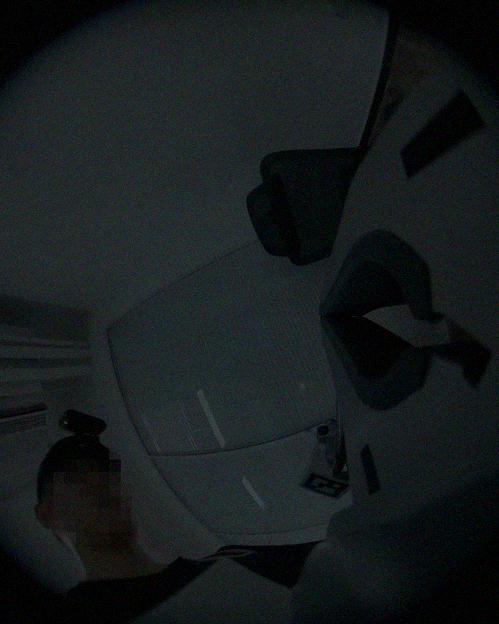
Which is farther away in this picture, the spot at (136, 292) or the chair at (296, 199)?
spot at (136, 292)
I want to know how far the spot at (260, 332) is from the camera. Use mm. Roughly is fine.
771
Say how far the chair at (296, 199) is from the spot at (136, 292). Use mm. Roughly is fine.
1145
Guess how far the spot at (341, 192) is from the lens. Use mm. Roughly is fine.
436
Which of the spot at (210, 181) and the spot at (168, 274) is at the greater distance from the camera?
spot at (168, 274)
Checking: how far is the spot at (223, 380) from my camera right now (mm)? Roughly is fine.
764
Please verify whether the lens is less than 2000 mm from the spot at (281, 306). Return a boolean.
true
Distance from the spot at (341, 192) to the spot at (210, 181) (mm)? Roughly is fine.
544
